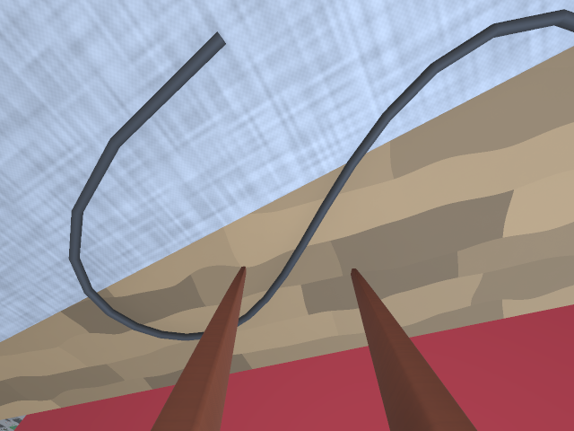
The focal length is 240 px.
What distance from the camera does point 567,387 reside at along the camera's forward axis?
0.734 ft

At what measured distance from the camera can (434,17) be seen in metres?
0.090

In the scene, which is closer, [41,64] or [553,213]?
[41,64]

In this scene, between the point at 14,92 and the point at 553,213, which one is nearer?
the point at 14,92

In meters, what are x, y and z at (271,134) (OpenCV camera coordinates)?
(-0.007, -0.037, 0.109)

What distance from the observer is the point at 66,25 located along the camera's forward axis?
9.0 cm

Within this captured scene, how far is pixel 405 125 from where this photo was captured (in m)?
0.108

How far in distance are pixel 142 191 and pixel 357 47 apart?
0.390 feet

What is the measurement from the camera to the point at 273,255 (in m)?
0.143

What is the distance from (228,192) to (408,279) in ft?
0.411

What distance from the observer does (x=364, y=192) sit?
12.5 cm

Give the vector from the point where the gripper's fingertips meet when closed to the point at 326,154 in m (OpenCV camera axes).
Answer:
(0.012, -0.062, -0.027)

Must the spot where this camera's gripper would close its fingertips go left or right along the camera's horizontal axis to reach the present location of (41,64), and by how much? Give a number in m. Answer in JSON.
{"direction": "left", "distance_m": 0.106}

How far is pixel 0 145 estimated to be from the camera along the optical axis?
10.9 cm

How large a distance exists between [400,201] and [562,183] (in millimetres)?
84

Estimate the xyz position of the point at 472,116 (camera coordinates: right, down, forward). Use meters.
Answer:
(0.085, -0.045, 0.108)

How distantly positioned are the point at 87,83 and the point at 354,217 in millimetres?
137

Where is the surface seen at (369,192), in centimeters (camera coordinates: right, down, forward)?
(4.4, -1.2, 12.5)

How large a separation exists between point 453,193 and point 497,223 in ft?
0.119

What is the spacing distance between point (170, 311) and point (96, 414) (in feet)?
1.142

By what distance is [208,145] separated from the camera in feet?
0.363

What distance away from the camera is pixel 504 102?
10.6 cm

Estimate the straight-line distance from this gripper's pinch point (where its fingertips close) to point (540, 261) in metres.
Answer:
0.152
